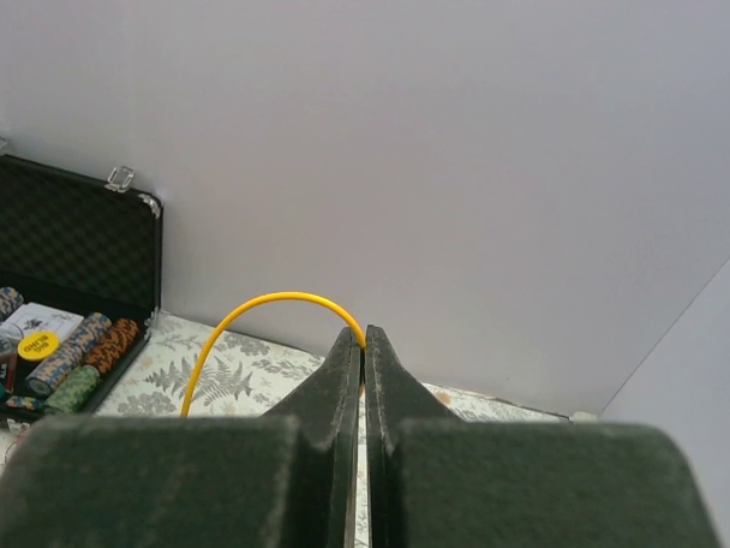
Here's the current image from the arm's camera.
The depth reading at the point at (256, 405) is 705 mm.
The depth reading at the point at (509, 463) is 32 mm.
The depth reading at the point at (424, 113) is 565 mm.
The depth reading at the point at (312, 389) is 93 mm.
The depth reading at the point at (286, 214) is 669 mm.
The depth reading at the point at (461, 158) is 591 mm.
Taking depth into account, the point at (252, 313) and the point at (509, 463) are 781 mm apart.
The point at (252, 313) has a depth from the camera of 787 mm.
